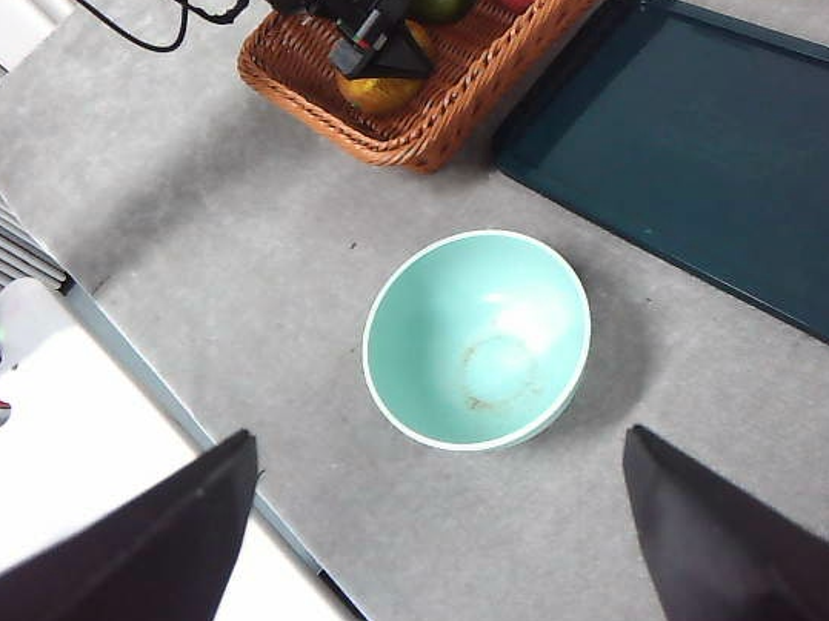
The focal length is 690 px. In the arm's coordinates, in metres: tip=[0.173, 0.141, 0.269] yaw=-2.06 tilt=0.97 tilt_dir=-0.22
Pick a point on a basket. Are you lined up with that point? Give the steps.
Basket: at (443, 40)
Where the gripper would land if lowered vertically: (626, 611)
Gap right in the picture ≈ -0.080 m
Gap up in the picture ≈ 0.384 m
Picture right, in the arm's axes = (cos(yaw), sin(yaw)) = (cos(-2.06), sin(-2.06)) = (-0.470, -0.883)
Picture up, in the arm's axes = (-sin(yaw), cos(yaw)) = (0.883, -0.470)
Move = gap right × picture right + gap up × picture up = -0.080 × (-0.470, -0.883) + 0.384 × (0.883, -0.470) = (0.377, -0.110) m
Target = tip + move = (0.173, 0.141) + (0.377, -0.110) = (0.550, 0.031) m
Distance to move = √(0.377² + (-0.110)²) = 0.393 m
Lined up (within 0.02 m)? 0.393 ≥ 0.02, so no
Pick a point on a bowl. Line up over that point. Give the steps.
Bowl: at (479, 340)
Where the gripper would land if lowered vertically: (626, 611)
Gap right in the picture ≈ -0.065 m
Gap up in the picture ≈ 0.145 m
Picture right, in the arm's axes = (cos(yaw), sin(yaw)) = (cos(-2.06), sin(-2.06)) = (-0.470, -0.883)
Picture up, in the arm's axes = (-sin(yaw), cos(yaw)) = (0.883, -0.470)
Move = gap right × picture right + gap up × picture up = -0.065 × (-0.470, -0.883) + 0.145 × (0.883, -0.470) = (0.159, -0.011) m
Target = tip + move = (0.173, 0.141) + (0.159, -0.011) = (0.332, 0.130) m
Distance to move = √(0.159² + (-0.011)²) = 0.159 m
Lined up before the move (within 0.02 m)? 0.159 ≥ 0.02, so no
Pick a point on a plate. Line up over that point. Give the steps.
Plate: at (720, 148)
Where the gripper would land if lowered vertically: (626, 611)
Gap right in the picture ≈ 0.087 m
Gap up in the picture ≈ 0.242 m
Picture right, in the arm's axes = (cos(yaw), sin(yaw)) = (cos(-2.06), sin(-2.06)) = (-0.470, -0.883)
Picture up, in the arm's axes = (-sin(yaw), cos(yaw)) = (0.883, -0.470)
Move = gap right × picture right + gap up × picture up = 0.087 × (-0.470, -0.883) + 0.242 × (0.883, -0.470) = (0.173, -0.191) m
Target = tip + move = (0.173, 0.141) + (0.173, -0.191) = (0.346, -0.050) m
Distance to move = √(0.173² + (-0.191)²) = 0.258 m
Lined up before the move (within 0.02 m)? 0.258 ≥ 0.02, so no
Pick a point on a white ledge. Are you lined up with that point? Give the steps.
White ledge: at (74, 455)
Where the gripper would land if lowered vertically: (626, 611)
Gap right in the picture ≈ -0.348 m
Gap up in the picture ≈ 0.102 m
Picture right, in the arm's axes = (cos(yaw), sin(yaw)) = (cos(-2.06), sin(-2.06)) = (-0.470, -0.883)
Picture up, in the arm's axes = (-sin(yaw), cos(yaw)) = (0.883, -0.470)
Move = gap right × picture right + gap up × picture up = -0.348 × (-0.470, -0.883) + 0.102 × (0.883, -0.470) = (0.254, 0.259) m
Target = tip + move = (0.173, 0.141) + (0.254, 0.259) = (0.427, 0.400) m
Distance to move = √(0.254² + 0.259²) = 0.363 m
Lined up (within 0.02 m)? 0.363 ≥ 0.02, so no
